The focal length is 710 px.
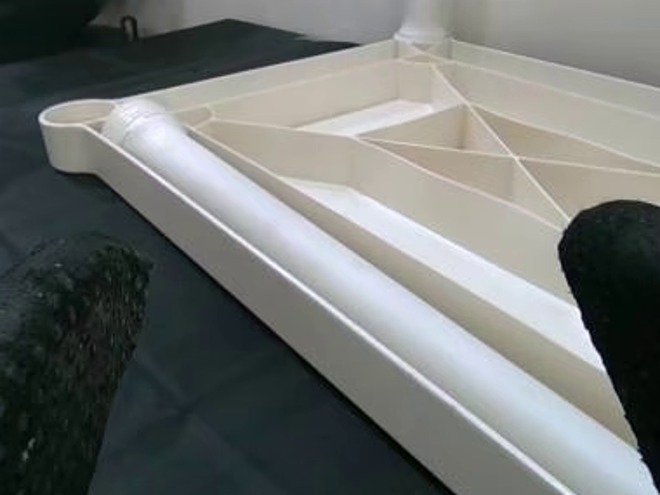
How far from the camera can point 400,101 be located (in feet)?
1.953

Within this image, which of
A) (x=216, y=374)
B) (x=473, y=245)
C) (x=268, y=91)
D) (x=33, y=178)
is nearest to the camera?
(x=216, y=374)

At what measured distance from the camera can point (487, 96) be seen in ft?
1.820

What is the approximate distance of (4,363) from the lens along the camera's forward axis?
0.066 m

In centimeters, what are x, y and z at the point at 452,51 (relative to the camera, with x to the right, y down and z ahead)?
(11.0, -17.7, 61.9)

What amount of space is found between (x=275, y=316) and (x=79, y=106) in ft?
0.891

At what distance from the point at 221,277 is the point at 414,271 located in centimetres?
9.5

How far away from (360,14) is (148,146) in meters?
0.401

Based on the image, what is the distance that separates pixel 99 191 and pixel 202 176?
111 mm

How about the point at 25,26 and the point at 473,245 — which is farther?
the point at 25,26

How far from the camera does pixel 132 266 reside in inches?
3.87

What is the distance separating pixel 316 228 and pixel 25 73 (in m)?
0.507

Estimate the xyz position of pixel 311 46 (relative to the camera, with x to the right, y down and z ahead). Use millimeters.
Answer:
(-20, -219, 742)

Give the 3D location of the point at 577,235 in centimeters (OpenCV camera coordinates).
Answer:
(3.4, -0.2, 9.9)

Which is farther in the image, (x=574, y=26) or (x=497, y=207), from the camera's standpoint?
(x=574, y=26)

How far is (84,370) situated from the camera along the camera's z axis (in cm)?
8.0

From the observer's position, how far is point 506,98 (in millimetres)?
546

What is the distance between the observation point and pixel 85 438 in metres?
0.081

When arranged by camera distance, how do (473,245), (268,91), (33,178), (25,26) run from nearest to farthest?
(473,245), (33,178), (268,91), (25,26)

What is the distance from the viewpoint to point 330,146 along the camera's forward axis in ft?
1.432

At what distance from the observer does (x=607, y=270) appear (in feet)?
0.298

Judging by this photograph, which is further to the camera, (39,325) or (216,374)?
(216,374)
